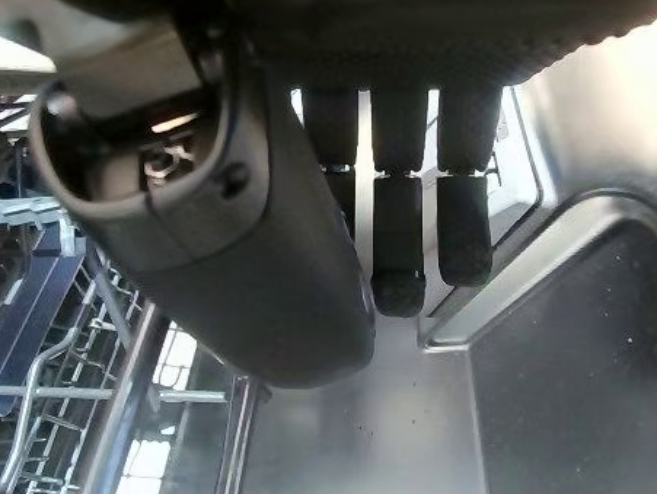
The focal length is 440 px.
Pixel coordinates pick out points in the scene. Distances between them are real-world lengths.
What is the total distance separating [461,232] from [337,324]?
0.058 m

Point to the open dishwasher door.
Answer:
(589,452)

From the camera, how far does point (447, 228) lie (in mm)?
126

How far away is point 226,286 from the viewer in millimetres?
66

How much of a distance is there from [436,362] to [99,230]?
5.77 inches

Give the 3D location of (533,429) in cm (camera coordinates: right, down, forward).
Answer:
(6.8, 6.0, 14.0)

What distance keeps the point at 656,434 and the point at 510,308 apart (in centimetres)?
6.0

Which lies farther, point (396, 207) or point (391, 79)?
point (396, 207)

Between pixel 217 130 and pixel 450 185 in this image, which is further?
pixel 450 185

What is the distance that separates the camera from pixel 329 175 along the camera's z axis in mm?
125

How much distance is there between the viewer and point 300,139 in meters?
0.066

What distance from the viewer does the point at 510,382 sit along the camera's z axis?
153mm

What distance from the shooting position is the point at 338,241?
7.7cm

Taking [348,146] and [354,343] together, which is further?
[348,146]

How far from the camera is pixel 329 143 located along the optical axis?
0.121 meters

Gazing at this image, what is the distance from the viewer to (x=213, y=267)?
63 millimetres

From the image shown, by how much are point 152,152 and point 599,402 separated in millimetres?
141

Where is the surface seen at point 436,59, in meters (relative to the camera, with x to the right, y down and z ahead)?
(0.016, -0.027, 0.064)
